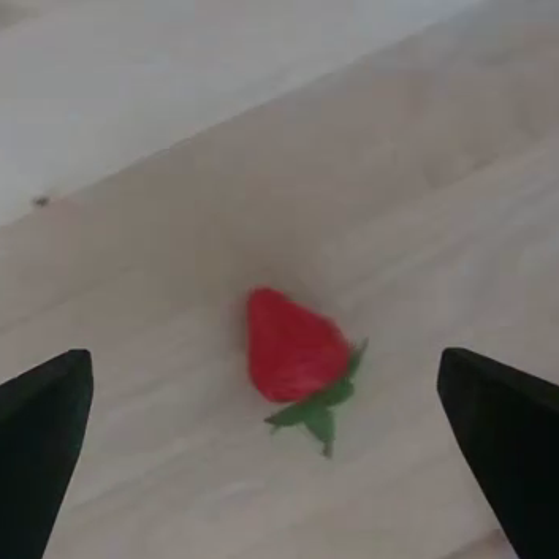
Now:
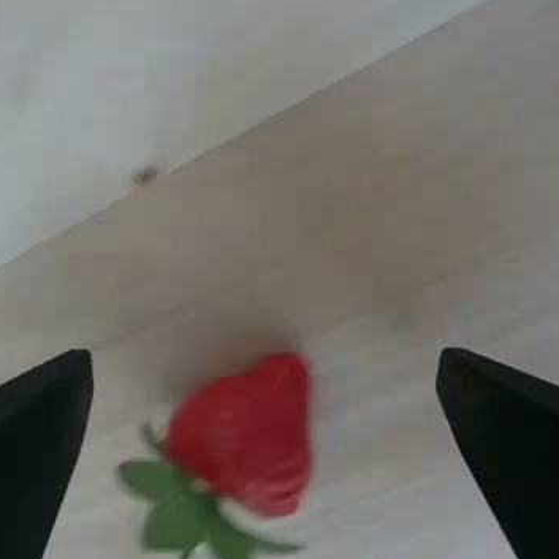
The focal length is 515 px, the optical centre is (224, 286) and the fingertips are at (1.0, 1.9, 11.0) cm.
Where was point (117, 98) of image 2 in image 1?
[24, 146]
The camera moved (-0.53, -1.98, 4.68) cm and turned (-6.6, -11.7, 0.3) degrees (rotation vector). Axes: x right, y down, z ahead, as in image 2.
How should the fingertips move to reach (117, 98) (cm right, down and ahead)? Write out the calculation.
Match in image 1: (24, 146)
Lens distortion: small, but there's too little parallax to triangulate reliably
Depth by eye ≈ 10.3 cm
Right of the camera = (x - centre x) * depth / focal length = (117 - 224) * 10.3 / 515 = -2.1 cm
Down from the camera = (y - centre y) * depth / focal length = (98 - 286) * 10.3 / 515 = -3.8 cm
Offset = (right, down, depth) - fingertips = (-2.1, -3.8, 10.3) - (1.0, 1.9, 11.0) = (-3.1, -5.7, -0.7) cm
If I closed now, would that point be between the fingertips? no
